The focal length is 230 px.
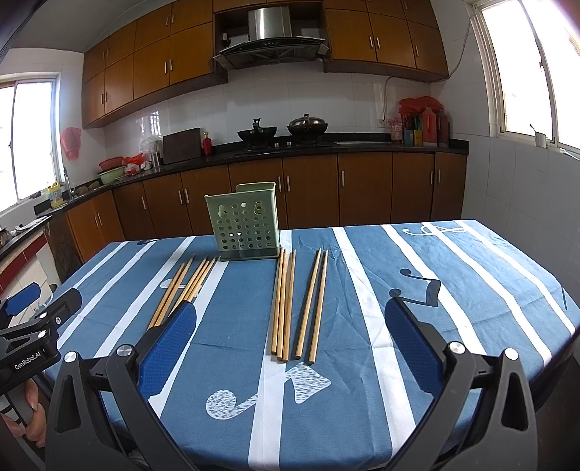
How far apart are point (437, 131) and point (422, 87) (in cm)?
63.1

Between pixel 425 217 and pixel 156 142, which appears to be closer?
pixel 425 217

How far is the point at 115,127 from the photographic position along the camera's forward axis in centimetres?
183.4

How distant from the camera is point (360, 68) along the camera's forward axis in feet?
5.000

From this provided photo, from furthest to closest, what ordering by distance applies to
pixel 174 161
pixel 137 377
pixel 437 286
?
pixel 174 161 → pixel 437 286 → pixel 137 377

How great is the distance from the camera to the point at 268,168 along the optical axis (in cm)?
152.0

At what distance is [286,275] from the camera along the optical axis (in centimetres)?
40.5

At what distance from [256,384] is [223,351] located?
6.8 cm

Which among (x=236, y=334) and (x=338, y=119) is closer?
(x=236, y=334)

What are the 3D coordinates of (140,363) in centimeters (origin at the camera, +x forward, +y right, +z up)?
(5.8, -5.3, -4.5)

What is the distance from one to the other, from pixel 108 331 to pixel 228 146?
6.534 feet

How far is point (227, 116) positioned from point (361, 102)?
1261 millimetres

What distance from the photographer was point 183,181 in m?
1.541

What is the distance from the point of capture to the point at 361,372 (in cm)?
21.3

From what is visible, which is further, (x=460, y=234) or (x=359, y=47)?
(x=359, y=47)

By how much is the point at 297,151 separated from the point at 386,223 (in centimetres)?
88.2

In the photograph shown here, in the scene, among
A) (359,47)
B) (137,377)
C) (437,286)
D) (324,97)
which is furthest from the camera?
(324,97)

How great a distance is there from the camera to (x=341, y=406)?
0.584 feet

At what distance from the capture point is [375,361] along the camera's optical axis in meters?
0.223

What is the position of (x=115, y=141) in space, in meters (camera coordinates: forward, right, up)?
(1.902, -2.047, 1.100)

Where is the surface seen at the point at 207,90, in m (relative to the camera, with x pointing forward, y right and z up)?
(1.751, -0.790, 1.390)

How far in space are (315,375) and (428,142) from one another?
2.039 metres

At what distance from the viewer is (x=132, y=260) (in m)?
0.493
